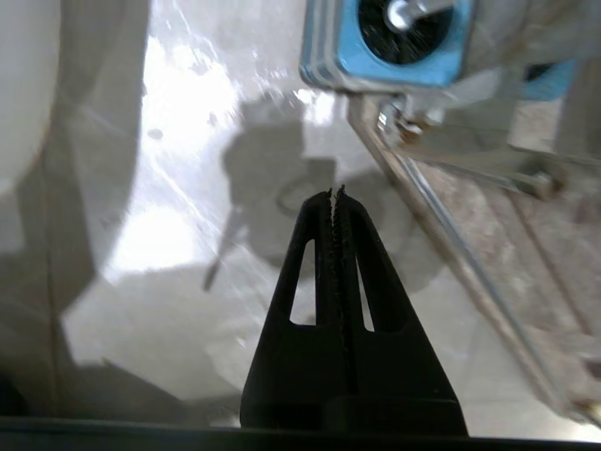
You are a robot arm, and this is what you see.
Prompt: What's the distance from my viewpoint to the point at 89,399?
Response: It's 53 cm away.

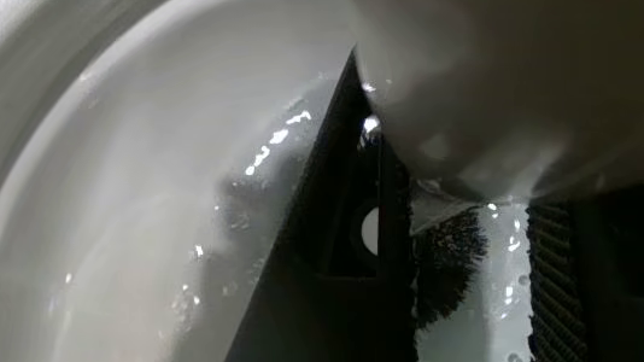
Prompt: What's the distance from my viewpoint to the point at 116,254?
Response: It's 33 cm away.

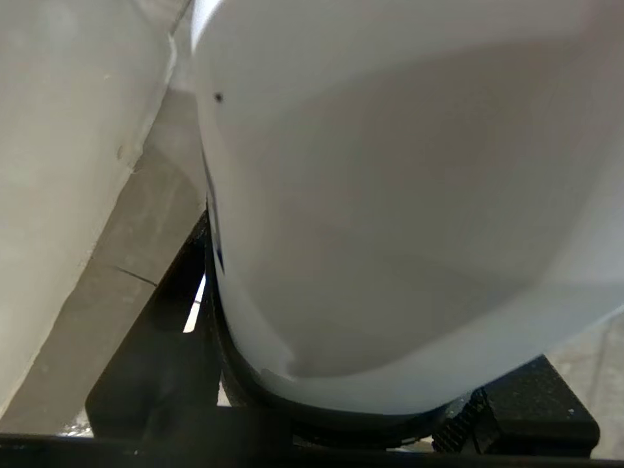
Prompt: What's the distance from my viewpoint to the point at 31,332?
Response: It's 32 cm away.

